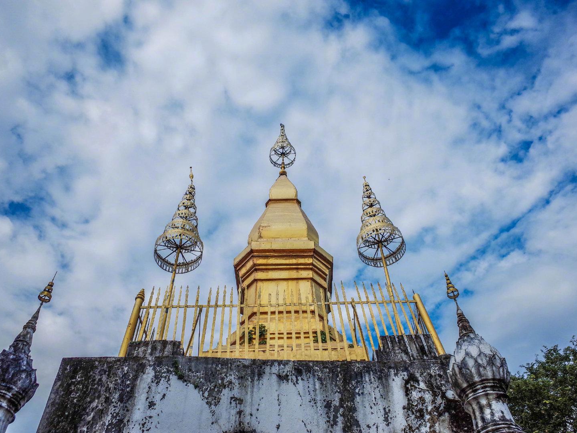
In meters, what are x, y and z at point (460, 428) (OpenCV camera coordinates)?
(2.03, 2.50, 4.91)

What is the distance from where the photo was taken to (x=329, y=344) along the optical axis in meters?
6.60

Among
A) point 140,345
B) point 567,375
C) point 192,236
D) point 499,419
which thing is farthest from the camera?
point 567,375

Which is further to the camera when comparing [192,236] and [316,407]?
[192,236]

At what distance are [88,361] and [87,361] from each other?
15 mm

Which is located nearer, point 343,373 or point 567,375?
point 343,373

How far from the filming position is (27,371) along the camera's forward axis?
490 centimetres

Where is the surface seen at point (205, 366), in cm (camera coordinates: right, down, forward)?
(-102, 185, 521)

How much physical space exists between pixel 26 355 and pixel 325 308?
160 inches

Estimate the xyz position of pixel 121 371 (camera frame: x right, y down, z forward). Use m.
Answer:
(-2.04, 1.90, 5.19)

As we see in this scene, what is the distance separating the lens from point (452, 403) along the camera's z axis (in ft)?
16.8

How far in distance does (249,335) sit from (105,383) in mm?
4431

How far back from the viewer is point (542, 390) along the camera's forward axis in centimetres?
1406

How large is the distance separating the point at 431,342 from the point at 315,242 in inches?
299

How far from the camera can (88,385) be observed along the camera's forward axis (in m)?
5.10

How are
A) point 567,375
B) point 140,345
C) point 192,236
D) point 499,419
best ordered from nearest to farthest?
point 499,419 → point 140,345 → point 192,236 → point 567,375

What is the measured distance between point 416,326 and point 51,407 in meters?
5.04

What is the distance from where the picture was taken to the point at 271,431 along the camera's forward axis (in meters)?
4.82

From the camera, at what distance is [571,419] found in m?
13.5

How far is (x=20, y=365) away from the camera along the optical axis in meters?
4.85

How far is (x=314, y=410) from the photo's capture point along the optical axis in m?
4.97

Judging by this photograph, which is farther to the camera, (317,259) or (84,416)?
(317,259)

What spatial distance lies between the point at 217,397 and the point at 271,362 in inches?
29.9
